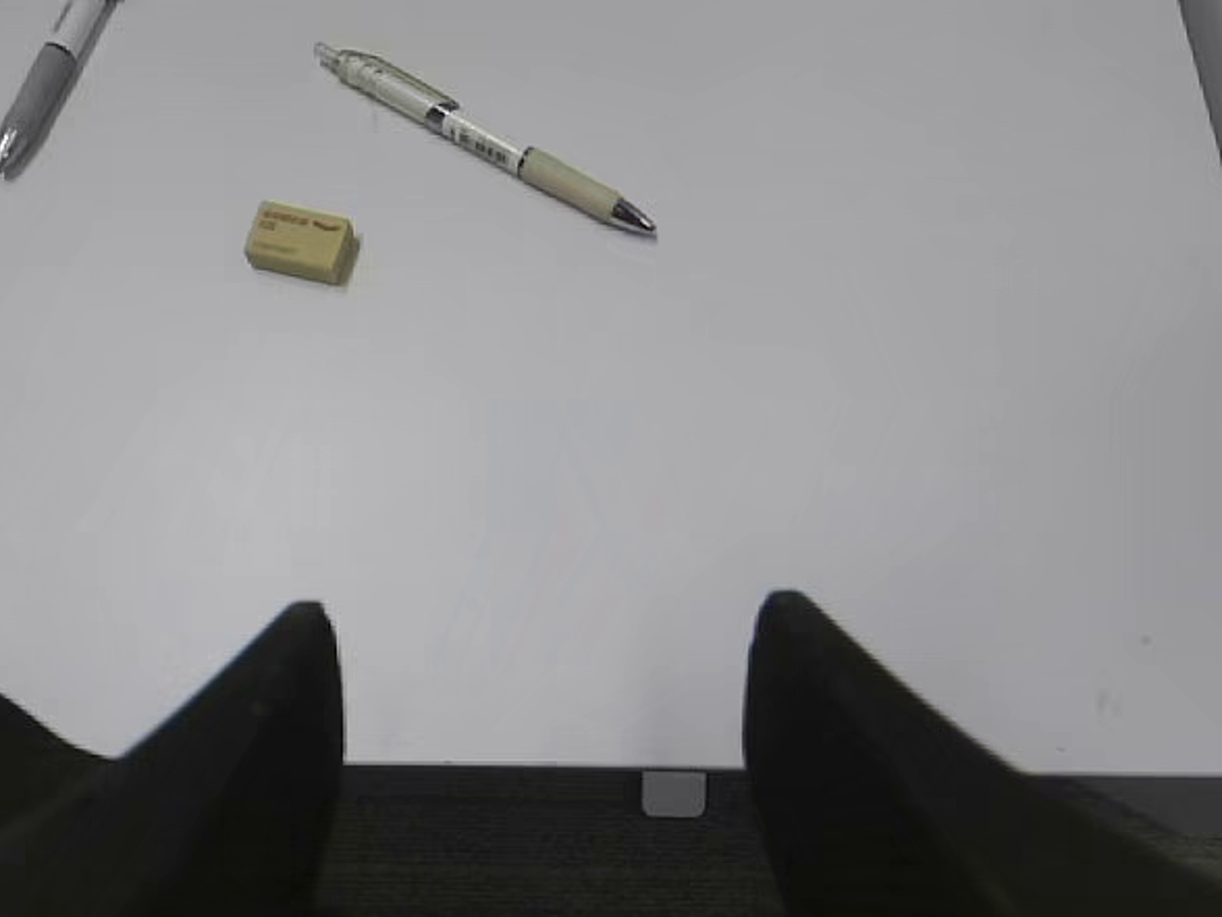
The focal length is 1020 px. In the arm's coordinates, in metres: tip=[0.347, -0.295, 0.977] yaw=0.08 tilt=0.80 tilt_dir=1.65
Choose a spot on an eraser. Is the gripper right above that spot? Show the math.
Eraser: pixel (291, 240)
Going straight down, the gripper lands at: (540, 792)
Offset right in the image ≈ -0.083 m
Offset up in the image ≈ 0.180 m
Image right, in the arm's axes = (cos(yaw), sin(yaw)) = (cos(0.08), sin(0.08)) = (0.997, 0.080)
Image up, in the arm's axes = (-sin(yaw), cos(yaw)) = (-0.080, 0.997)
Move = offset right × image right + offset up × image up = -0.083 × (0.997, 0.080) + 0.180 × (-0.080, 0.997) = (-0.097, 0.173) m
Target = tip + move = (0.347, -0.295) + (-0.097, 0.173) = (0.250, -0.122) m
Distance to move = √((-0.097)² + 0.173²) = 0.198 m
Lined up (within 0.02 m)? 0.198 ≥ 0.02, so no
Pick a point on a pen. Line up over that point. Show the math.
Pen: pixel (370, 73)
Going straight down, the gripper lands at: (540, 792)
Offset right in the image ≈ -0.060 m
Offset up in the image ≈ 0.254 m
Image right, in the arm's axes = (cos(yaw), sin(yaw)) = (cos(0.08), sin(0.08)) = (0.997, 0.080)
Image up, in the arm's axes = (-sin(yaw), cos(yaw)) = (-0.080, 0.997)
Move = offset right × image right + offset up × image up = -0.060 × (0.997, 0.080) + 0.254 × (-0.080, 0.997) = (-0.080, 0.248) m
Target = tip + move = (0.347, -0.295) + (-0.080, 0.248) = (0.267, -0.047) m
Distance to move = √((-0.080)² + 0.248²) = 0.261 m
Lined up before moving (within 0.02 m)? 0.261 ≥ 0.02, so no
